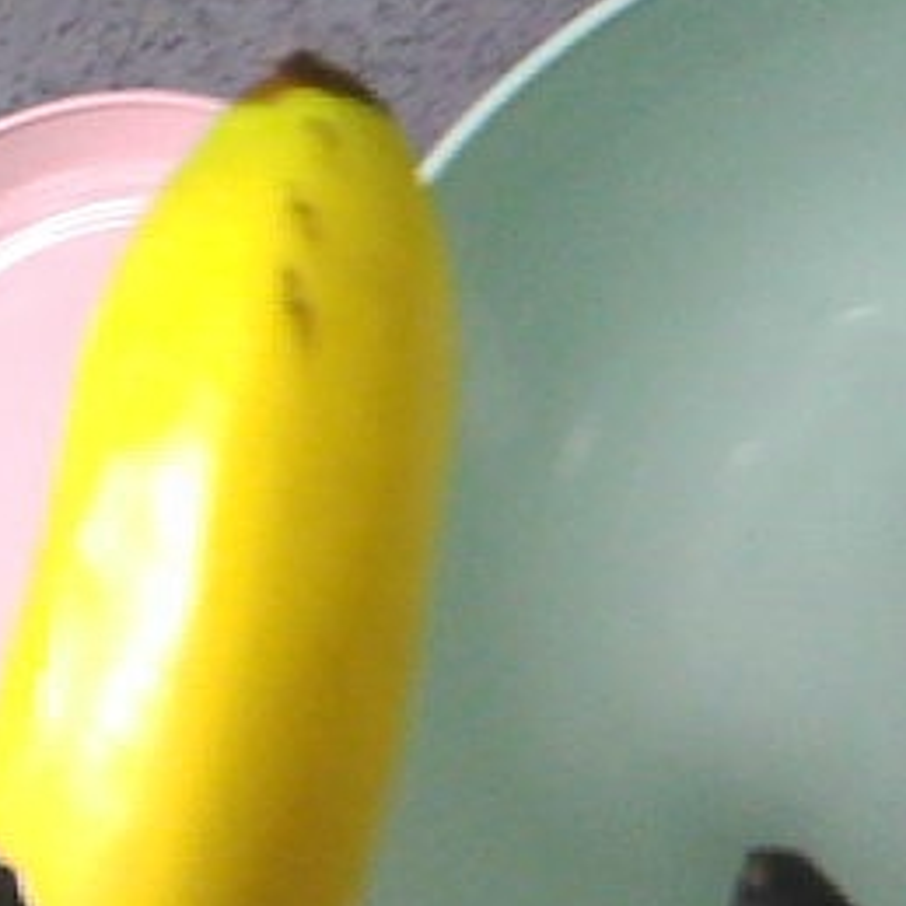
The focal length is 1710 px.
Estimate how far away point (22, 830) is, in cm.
15.8
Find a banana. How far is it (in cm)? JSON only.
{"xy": [183, 767], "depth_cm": 15.3}
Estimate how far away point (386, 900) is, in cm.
23.4
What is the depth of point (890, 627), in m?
0.30
